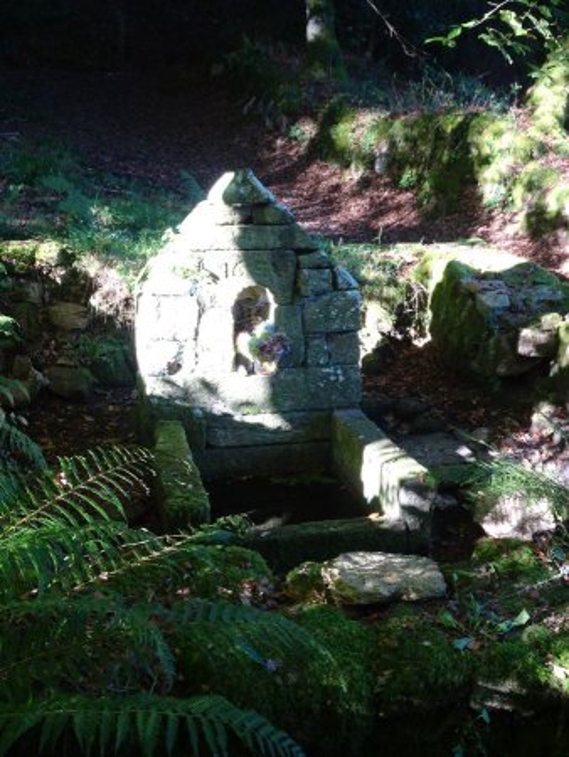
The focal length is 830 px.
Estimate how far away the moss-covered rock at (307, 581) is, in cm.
406.6
